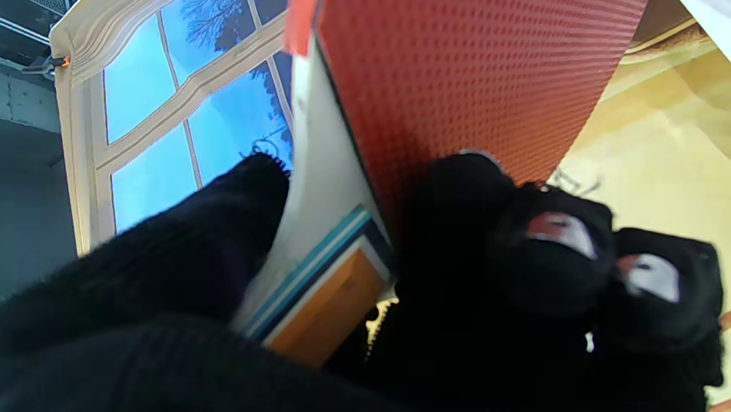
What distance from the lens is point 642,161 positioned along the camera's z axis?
1.443 ft

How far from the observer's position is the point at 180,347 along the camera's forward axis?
0.171 feet

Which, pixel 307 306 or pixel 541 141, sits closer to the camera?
pixel 307 306

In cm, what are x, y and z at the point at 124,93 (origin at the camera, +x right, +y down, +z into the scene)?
(-49.4, -23.1, 86.8)

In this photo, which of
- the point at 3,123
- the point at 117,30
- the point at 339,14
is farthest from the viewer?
the point at 3,123

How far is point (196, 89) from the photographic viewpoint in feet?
2.516

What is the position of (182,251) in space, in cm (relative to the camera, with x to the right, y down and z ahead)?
(-2.9, 0.7, 6.7)

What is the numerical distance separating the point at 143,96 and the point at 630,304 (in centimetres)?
93.5

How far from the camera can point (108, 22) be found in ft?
3.165

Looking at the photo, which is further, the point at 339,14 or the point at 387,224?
the point at 387,224

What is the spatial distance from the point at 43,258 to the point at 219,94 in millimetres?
2521

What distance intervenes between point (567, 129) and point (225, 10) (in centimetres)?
78.9

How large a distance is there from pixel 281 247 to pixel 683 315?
0.226 ft

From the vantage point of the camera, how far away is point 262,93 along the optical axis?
690mm

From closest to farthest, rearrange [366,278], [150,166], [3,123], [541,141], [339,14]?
[339,14], [366,278], [541,141], [150,166], [3,123]

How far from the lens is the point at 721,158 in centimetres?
40.9

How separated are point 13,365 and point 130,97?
36.98 inches

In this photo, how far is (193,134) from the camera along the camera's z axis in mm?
739

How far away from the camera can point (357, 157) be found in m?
0.079

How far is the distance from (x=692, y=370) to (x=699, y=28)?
0.527 m

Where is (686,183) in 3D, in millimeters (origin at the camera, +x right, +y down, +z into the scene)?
(334, -23, 419)

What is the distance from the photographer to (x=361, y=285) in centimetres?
8.7
